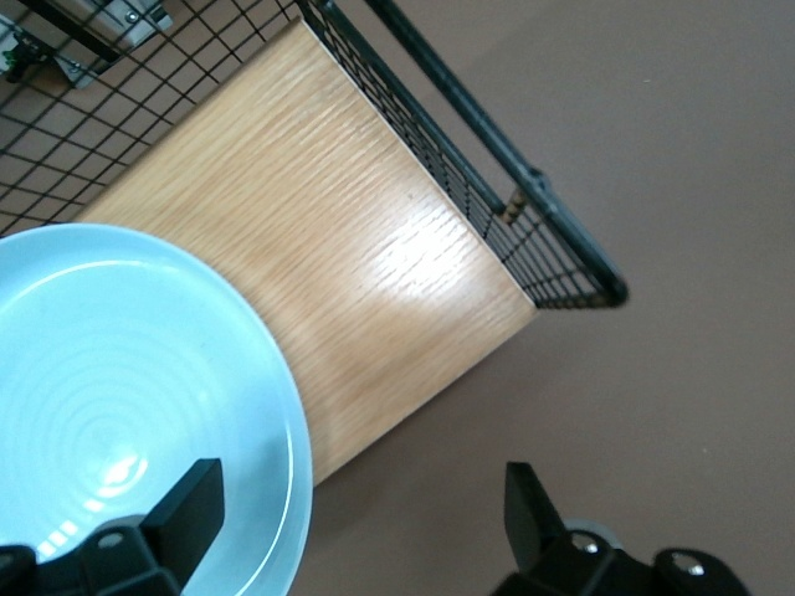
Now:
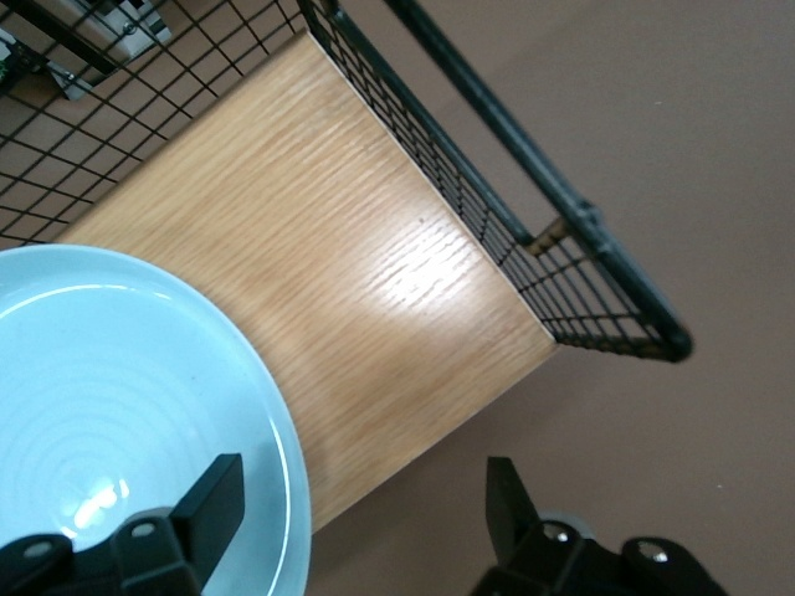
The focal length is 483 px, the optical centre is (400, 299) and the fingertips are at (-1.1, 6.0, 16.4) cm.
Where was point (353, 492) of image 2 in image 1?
[352, 447]
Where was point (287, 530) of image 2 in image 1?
[290, 487]
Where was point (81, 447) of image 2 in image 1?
[102, 410]
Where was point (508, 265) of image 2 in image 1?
[491, 236]
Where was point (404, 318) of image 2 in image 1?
[395, 287]
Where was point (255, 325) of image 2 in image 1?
[259, 296]
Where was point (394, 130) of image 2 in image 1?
[384, 112]
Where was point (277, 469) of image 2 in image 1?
[280, 428]
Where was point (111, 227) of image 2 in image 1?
[123, 208]
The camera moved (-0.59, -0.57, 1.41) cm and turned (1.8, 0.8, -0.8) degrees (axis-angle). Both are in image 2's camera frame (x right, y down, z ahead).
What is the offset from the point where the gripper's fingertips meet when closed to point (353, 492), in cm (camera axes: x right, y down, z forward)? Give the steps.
Same point in image 1: (352, 447)
Lens distortion: small
Corrected for the turn = (352, 447) rotated by (-1.8, -0.8, 0.8) degrees = (342, 463)
Shift in y = 463 - 492 = -29 px
Pixels from centre = 463 - 299 = 164 px
Depth = (focal length × move down - pixels from centre × move ahead) / shift = (483 × (-0.57) - 164 × 1.41) / (-29) = (-275.31 - 231.24) / (-29) = -506.55 / (-29) = 17.5 cm
Right of the camera = (x - centre x) × depth / focal length = (353 - 400) × 17.5 / 483 = -1.7 cm
Down from the camera = (y - centre y) × depth / focal length = (492 - 299) × 17.5 / 483 = 7.0 cm
From the fingertips = (right, down, depth) - fingertips = (-1.7, 7.0, 17.5) - (-1.1, 6.0, 16.4) = (-0.6, 1.0, 1.1) cm
Between the fingers? maybe
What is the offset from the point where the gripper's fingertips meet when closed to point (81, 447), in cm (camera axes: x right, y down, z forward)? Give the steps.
Same point in image 1: (102, 410)
Lens distortion: small
Corrected for the turn = (102, 410) rotated by (-1.8, -0.8, 0.8) degrees = (89, 423)
Shift in y = 423 - 447 = -24 px
Pixels from centre = 423 - 299 = 124 px
Depth = (focal length × move down - pixels from centre × move ahead) / shift = (483 × (-0.57) - 124 × 1.41) / (-24) = (-275.31 - 174.84) / (-24) = -450.15 / (-24) = 18.8 cm
Right of the camera ≈ -12.6 cm
Down from the camera ≈ 5.8 cm
From the fingertips = (right, down, depth) - fingertips = (-12.6, 5.8, 18.8) - (-1.1, 6.0, 16.4) = (-11.5, -0.2, 2.4) cm
Between the fingers? no
